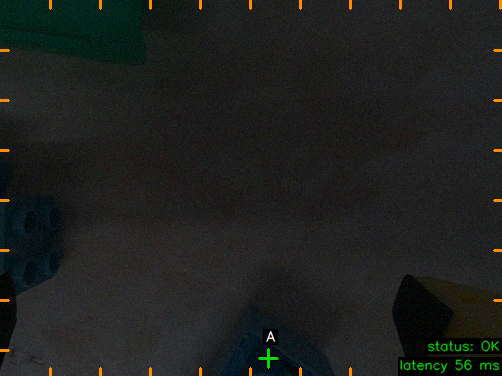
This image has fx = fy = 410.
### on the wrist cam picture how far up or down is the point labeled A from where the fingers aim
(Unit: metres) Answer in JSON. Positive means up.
{"up_m": -0.049}

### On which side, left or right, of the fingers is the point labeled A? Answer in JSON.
{"value": "right"}

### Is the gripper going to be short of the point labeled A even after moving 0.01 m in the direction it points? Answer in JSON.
{"value": true}

